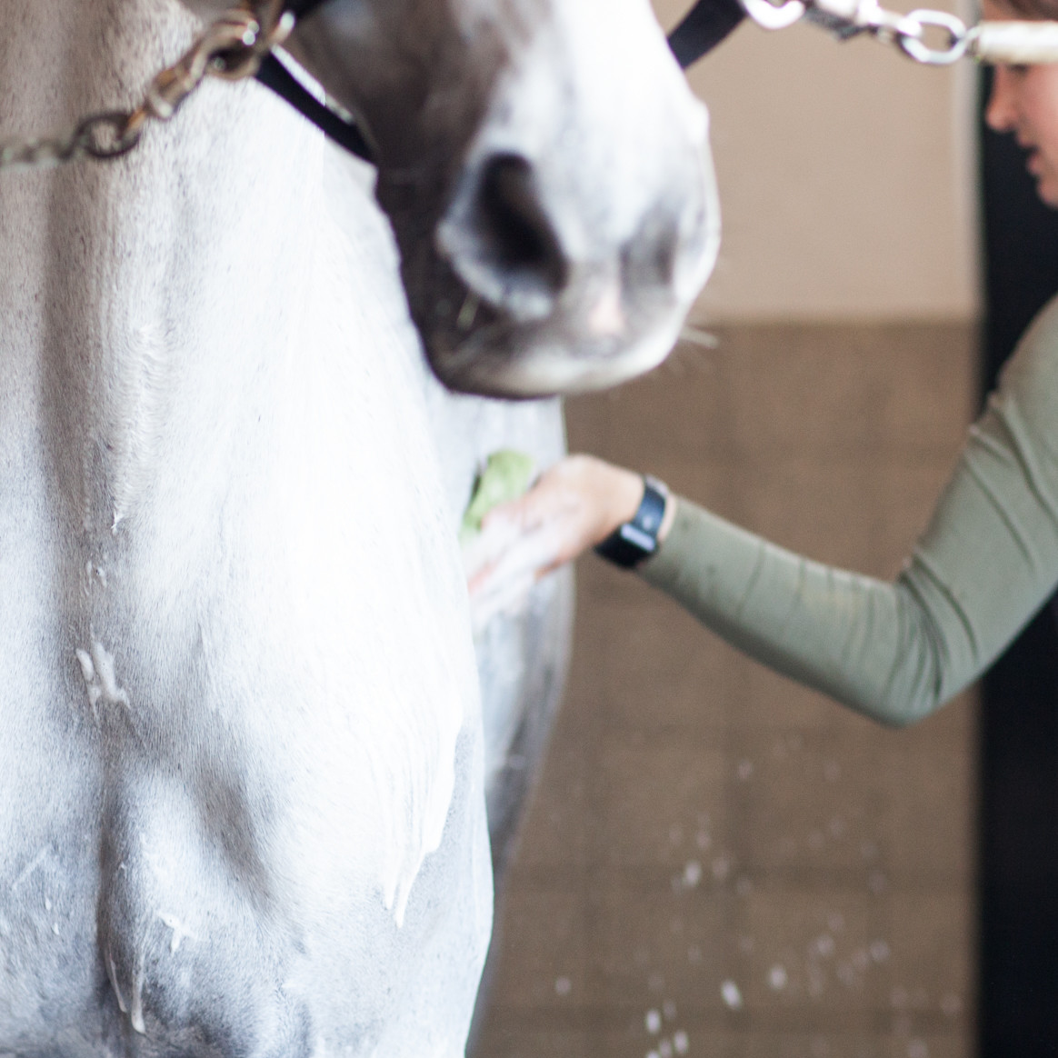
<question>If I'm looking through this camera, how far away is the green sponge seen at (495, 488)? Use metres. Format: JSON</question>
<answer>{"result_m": 1.53}</answer>
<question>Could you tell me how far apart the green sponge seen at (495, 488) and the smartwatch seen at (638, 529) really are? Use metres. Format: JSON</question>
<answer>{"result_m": 0.10}</answer>
